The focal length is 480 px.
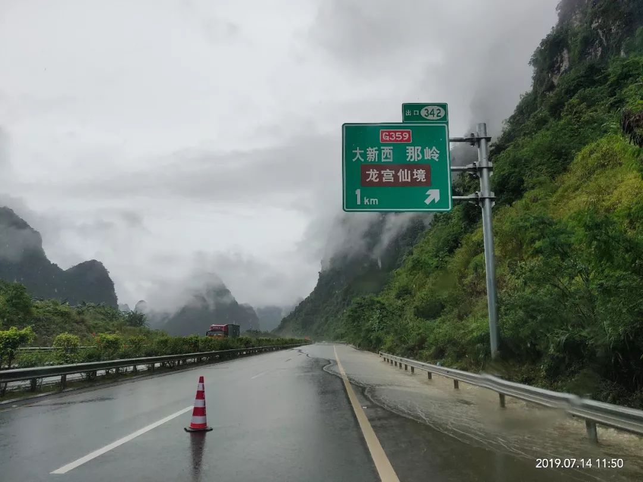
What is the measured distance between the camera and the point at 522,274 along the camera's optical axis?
45.6ft

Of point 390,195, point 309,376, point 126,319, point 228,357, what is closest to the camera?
point 390,195

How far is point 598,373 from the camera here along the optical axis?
9.68m

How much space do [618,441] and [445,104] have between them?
30.8 feet

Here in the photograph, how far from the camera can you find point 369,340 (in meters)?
58.7

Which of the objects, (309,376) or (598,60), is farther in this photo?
(598,60)

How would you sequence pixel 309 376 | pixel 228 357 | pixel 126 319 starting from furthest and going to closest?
pixel 126 319 → pixel 228 357 → pixel 309 376

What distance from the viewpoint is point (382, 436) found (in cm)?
684

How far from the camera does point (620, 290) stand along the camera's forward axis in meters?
9.30

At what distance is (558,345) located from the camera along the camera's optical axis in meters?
10.7

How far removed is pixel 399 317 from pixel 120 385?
3368 centimetres

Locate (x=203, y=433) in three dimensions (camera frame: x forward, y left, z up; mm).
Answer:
(7168, 1751, -2853)

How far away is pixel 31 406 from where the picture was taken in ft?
34.4

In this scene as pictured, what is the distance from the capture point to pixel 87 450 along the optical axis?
6105mm

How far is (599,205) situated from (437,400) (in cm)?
1600

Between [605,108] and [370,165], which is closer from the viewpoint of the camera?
[370,165]

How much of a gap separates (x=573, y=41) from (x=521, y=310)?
213ft

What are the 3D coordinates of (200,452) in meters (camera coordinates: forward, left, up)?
(5.99, 1.50, -2.62)

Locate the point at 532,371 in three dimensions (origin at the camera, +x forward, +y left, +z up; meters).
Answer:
(12.26, -5.35, -3.31)

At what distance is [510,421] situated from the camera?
8.17 metres

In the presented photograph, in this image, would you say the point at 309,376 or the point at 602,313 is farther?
the point at 309,376

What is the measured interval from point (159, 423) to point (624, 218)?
9.25 m

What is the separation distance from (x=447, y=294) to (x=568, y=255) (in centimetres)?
2229
